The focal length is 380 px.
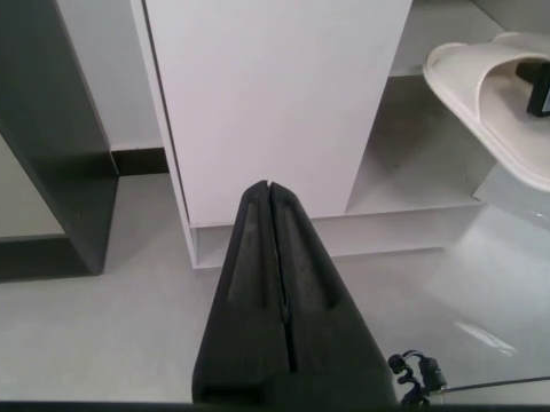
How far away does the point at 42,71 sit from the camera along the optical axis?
47.7cm

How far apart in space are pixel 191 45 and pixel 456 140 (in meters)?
0.50

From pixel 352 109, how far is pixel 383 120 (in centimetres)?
31.7

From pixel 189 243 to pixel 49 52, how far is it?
0.34 m

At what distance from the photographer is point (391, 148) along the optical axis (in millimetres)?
683

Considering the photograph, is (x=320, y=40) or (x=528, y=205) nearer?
(x=320, y=40)

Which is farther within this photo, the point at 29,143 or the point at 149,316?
the point at 149,316

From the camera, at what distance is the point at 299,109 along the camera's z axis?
16.72 inches

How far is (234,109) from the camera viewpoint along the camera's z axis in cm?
41.1

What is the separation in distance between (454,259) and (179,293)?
49.9 cm

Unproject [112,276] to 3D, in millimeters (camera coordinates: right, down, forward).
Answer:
(-288, 125, 636)

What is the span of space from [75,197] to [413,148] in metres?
0.57

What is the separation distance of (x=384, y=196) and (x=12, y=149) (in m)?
0.53

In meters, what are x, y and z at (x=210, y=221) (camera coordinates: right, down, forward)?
(-0.098, 0.023, 0.555)

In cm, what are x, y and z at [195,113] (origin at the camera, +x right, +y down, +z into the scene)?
(-8.9, -10.2, 40.9)

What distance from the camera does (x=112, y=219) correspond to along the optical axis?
27.88 inches

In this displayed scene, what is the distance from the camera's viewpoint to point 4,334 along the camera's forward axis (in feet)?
1.84

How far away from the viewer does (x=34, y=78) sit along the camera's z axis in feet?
1.49

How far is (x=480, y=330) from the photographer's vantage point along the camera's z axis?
63.6 centimetres

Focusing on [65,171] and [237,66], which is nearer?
[237,66]

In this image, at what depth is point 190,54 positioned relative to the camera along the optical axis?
1.170 ft
